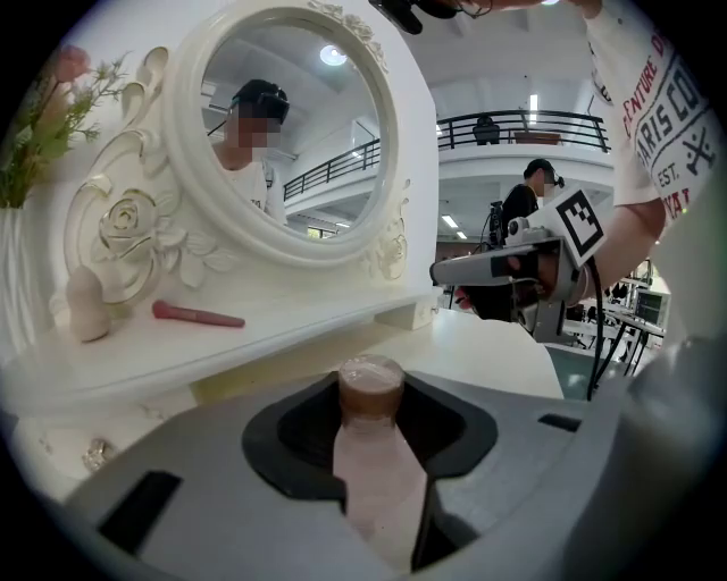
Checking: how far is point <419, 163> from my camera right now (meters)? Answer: 0.571 meters.
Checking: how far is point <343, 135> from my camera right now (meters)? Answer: 2.777 meters.
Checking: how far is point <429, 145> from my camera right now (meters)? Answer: 0.688 meters.
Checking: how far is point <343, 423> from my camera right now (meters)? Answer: 0.081 meters.
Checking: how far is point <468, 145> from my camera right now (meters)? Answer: 2.255 meters.
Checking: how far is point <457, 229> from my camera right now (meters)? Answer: 4.231 meters.
